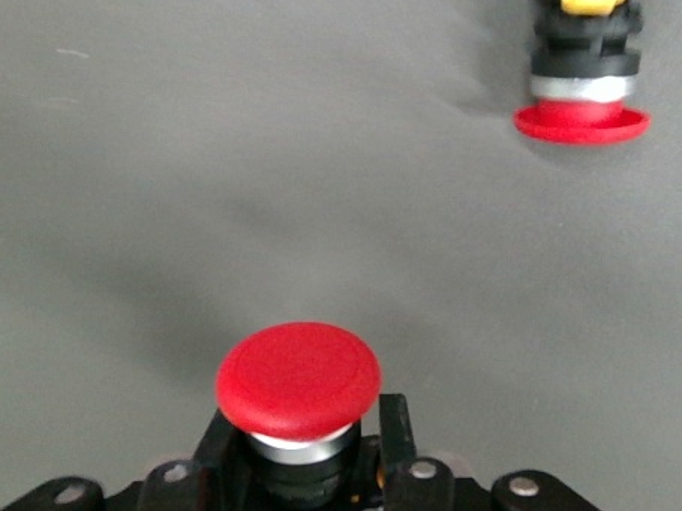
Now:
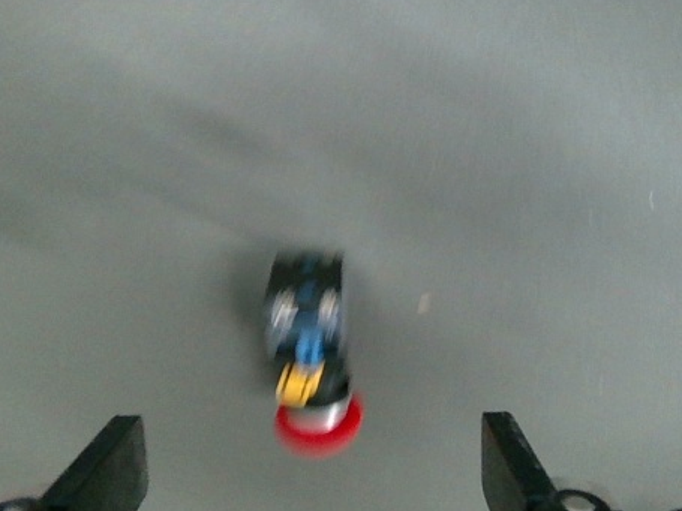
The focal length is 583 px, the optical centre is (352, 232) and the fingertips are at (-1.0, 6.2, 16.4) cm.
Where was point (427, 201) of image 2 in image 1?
out of view
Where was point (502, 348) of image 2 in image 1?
out of view
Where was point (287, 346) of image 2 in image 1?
out of view
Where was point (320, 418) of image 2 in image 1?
[594, 98]
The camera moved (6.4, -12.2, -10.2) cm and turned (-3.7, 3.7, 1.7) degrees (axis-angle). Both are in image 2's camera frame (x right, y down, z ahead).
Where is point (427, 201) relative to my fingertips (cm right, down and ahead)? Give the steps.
Same point in image 1: out of view, so can't triangulate
Depth by eye ≈ 23.4 cm
Right of the camera = (x - centre x) * depth / focal length = (427 - 352) * 23.4 / 583 = 3.0 cm
Down from the camera = (y - centre y) * depth / focal length = (201 - 232) * 23.4 / 583 = -1.2 cm
Offset = (right, down, depth) - fingertips = (3.0, -1.2, 23.4) - (-1.0, 6.2, 16.4) = (4.0, -7.4, 7.0) cm
Between the fingers? no
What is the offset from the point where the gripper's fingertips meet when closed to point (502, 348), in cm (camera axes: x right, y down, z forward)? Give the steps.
Same point in image 1: out of view, so can't triangulate
Depth by eye ≈ 26.7 cm
Right of the camera = (x - centre x) * depth / focal length = (502 - 352) * 26.7 / 583 = 6.9 cm
Down from the camera = (y - centre y) * depth / focal length = (348 - 232) * 26.7 / 583 = 5.3 cm
Offset = (right, down, depth) - fingertips = (6.9, 5.3, 26.7) - (-1.0, 6.2, 16.4) = (7.9, -0.9, 10.3) cm
Between the fingers? no
